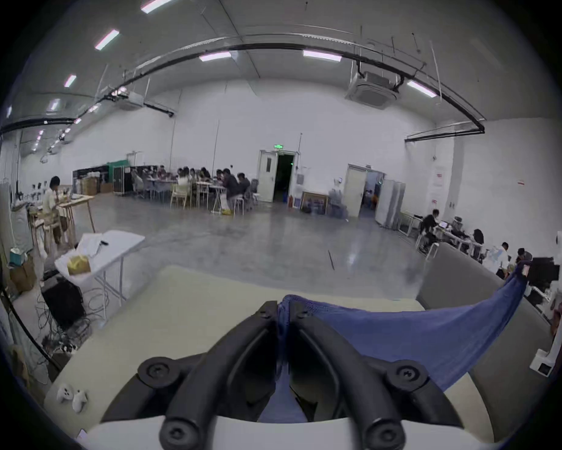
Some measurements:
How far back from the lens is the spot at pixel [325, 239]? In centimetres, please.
around 383.8cm
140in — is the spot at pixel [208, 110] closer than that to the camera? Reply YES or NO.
NO
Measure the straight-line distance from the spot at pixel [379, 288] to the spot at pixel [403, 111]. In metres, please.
around 7.941m
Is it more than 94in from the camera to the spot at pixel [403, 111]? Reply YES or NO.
YES
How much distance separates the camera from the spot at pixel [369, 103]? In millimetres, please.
around 3039mm
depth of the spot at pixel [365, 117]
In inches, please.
around 225.1in
